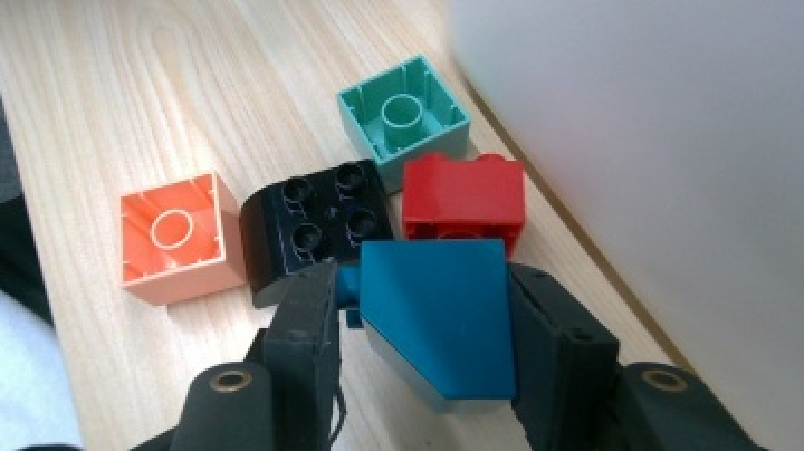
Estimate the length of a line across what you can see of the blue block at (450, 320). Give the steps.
Physical size ≈ 2.7 cm
Opposite edges: (366, 328), (508, 316)
Size in the image = √((508 - 366)² + (328 - 316)²) = 143 px
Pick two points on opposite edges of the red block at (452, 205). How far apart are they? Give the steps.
Physical size ≈ 3.1 cm
Opposite edges: (403, 205), (523, 205)
Size in the image = 523 - 403 = 120 px
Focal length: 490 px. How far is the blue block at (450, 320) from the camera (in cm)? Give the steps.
Depth = focal length · physical size / size in the image = 490 · 2.7 / 143 = 9.3 cm
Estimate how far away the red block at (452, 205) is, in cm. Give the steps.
Depth = focal length · physical size / size in the image = 490 · 3.1 / 120 = 12.7 cm
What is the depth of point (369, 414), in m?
0.140
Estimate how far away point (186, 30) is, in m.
0.207
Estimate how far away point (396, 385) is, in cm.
14.2
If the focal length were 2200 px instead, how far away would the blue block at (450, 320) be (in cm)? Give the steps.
Depth = focal length · physical size / size in the image = 2200 · 2.7 / 143 = 41.5 cm
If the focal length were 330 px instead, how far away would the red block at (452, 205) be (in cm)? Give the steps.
Depth = focal length · physical size / size in the image = 330 · 3.1 / 120 = 8.5 cm
